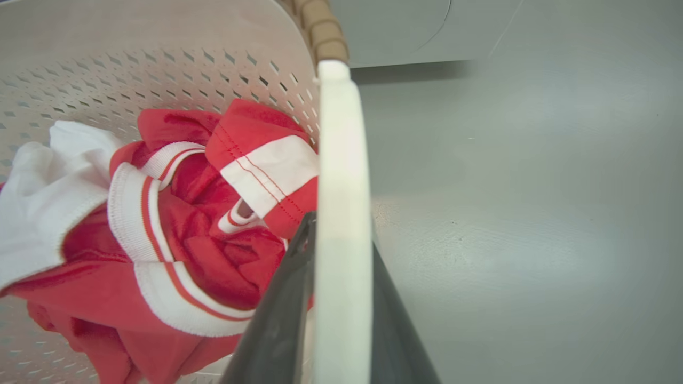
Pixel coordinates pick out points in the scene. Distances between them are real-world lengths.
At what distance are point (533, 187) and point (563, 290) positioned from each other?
0.090 m

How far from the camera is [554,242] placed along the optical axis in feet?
0.714

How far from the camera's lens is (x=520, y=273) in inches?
8.63

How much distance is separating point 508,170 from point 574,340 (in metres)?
0.148

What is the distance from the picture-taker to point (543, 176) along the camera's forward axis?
229 mm

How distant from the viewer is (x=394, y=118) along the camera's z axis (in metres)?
0.268

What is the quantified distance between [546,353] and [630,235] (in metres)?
0.120

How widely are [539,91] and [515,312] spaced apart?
0.668 feet

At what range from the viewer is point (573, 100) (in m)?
0.234

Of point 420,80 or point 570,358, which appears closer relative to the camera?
point 570,358

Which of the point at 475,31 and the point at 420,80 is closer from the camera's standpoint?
the point at 475,31

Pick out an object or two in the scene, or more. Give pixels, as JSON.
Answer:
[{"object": "white bar", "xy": [342, 187]}]

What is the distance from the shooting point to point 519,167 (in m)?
0.234

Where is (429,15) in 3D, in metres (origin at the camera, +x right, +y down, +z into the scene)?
(0.064, -0.145, 0.190)

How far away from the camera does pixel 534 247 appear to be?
22.0 centimetres

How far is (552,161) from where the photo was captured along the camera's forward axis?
229 mm

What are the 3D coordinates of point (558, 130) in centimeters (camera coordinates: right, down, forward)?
(19.6, -7.4, 23.3)
